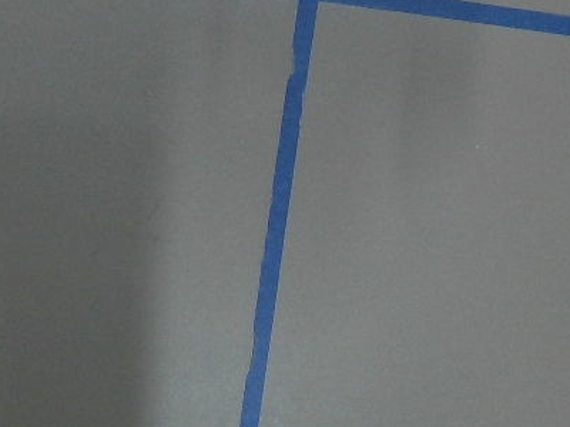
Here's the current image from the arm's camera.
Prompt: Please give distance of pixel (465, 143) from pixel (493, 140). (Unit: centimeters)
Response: 1.5 centimeters

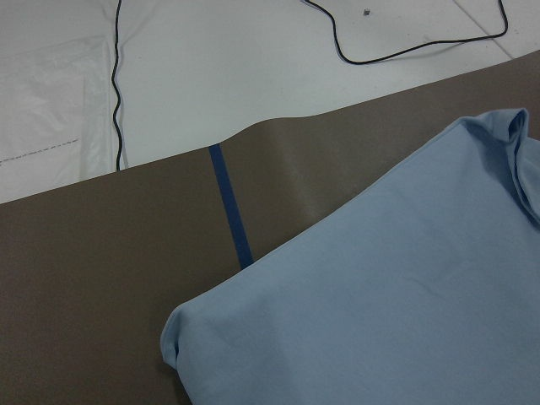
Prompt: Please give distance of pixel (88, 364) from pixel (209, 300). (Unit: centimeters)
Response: 9.2 centimeters

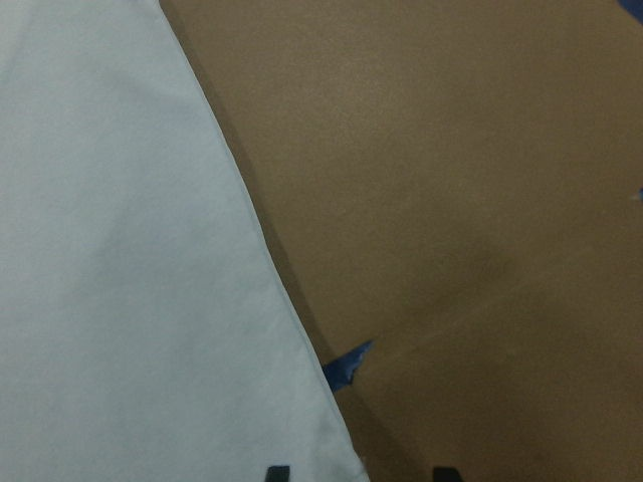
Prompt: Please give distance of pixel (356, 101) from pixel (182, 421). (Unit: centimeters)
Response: 15.9 centimeters

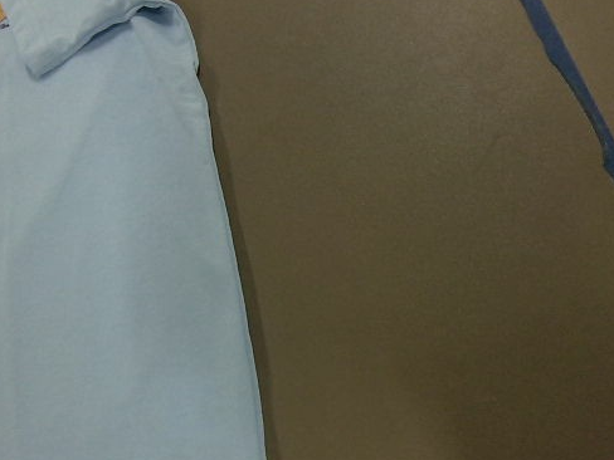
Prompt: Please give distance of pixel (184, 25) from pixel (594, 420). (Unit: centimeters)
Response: 32.4 centimeters

